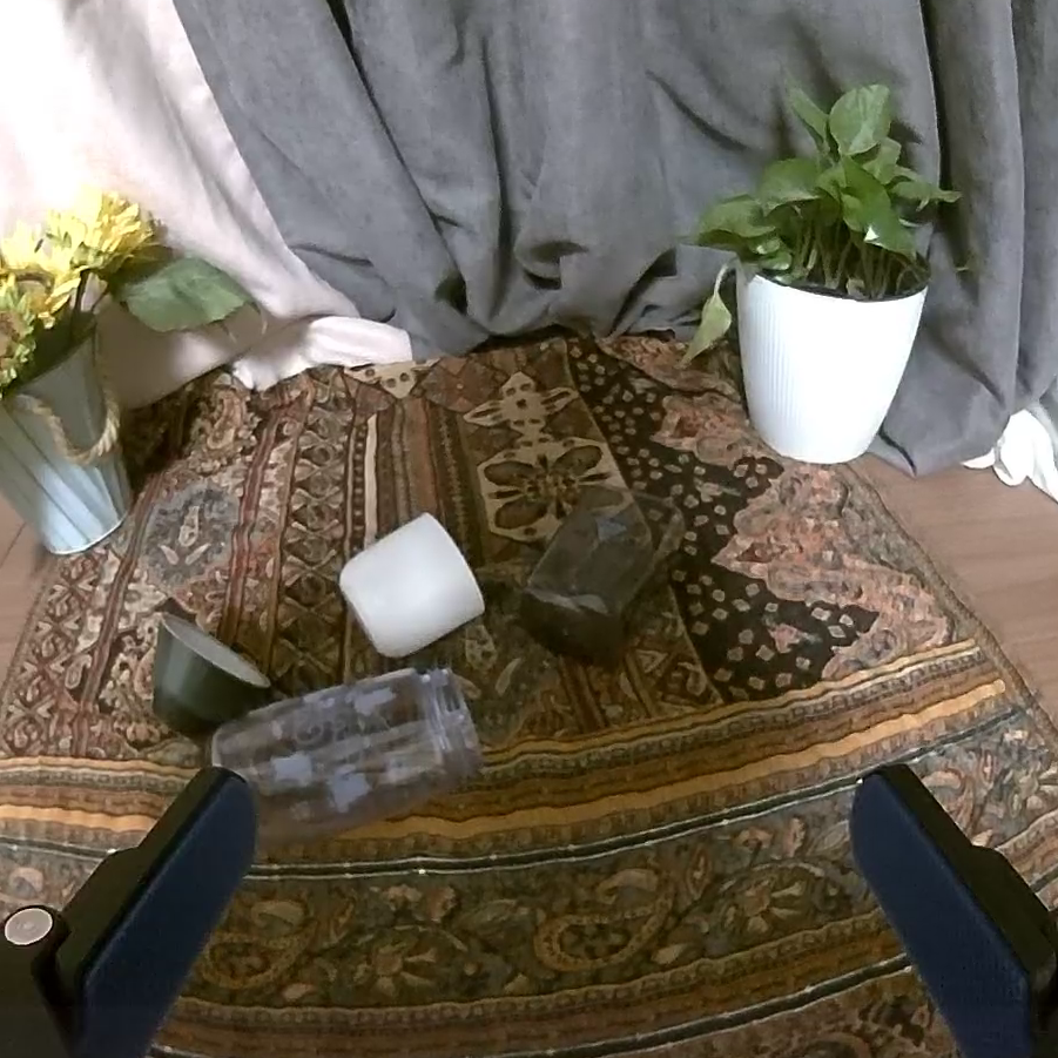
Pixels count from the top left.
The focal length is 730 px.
If this photo were cropped to just its left half, would most of the white pot @ (824, 363) survive the crop?
Answer:
no
If you faced the camera, which of your ears, right or left, would be nearer to the white pot @ (824, 363)?
Answer:
left
